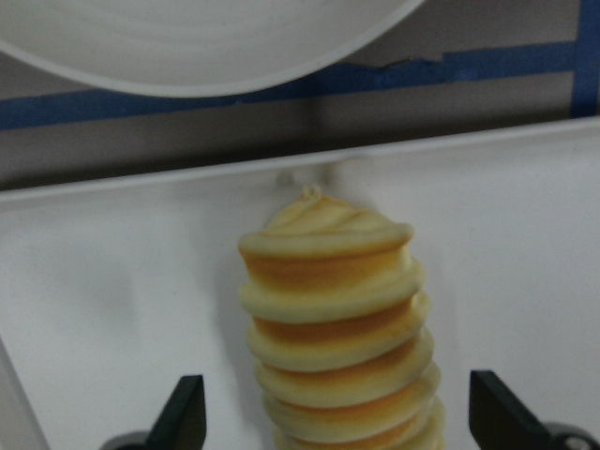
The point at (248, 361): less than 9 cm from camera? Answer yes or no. no
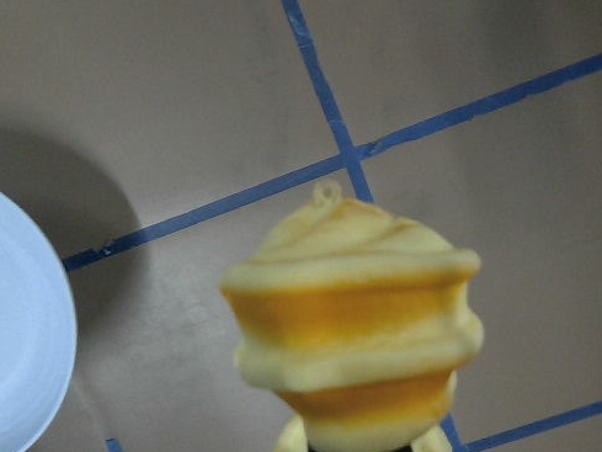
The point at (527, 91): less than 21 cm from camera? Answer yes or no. no
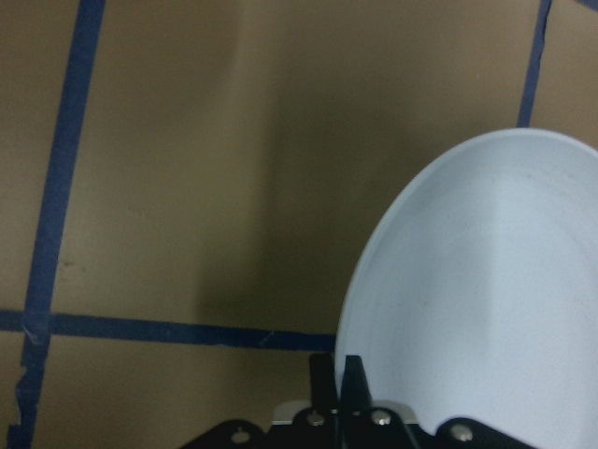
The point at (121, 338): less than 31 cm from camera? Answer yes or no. yes
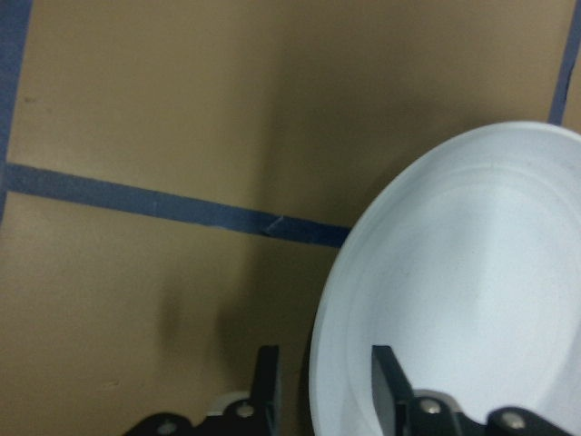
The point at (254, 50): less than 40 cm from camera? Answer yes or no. yes
